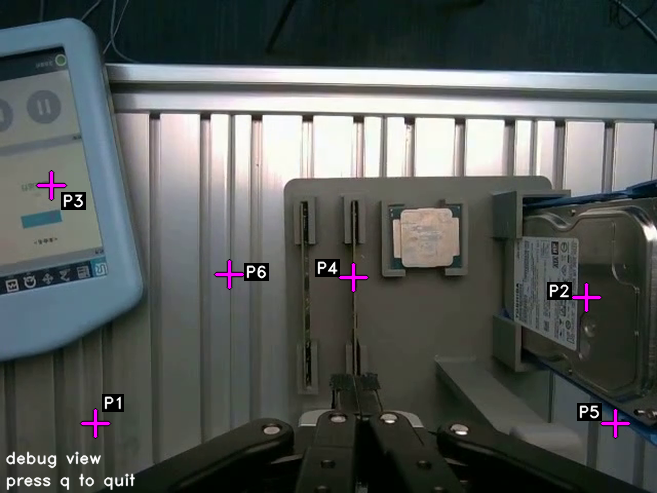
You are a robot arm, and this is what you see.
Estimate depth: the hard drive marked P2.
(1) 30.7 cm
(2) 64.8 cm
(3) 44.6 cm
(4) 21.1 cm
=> 4
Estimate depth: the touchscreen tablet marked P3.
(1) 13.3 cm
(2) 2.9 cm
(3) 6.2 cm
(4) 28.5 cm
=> 4
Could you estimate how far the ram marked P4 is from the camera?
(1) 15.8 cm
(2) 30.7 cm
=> 2
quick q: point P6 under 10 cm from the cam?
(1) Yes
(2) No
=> 2
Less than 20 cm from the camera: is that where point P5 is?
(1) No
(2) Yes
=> 1
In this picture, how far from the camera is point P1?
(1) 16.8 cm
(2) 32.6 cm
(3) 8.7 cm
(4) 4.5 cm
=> 2
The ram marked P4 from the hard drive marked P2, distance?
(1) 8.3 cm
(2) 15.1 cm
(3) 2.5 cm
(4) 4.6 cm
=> 2
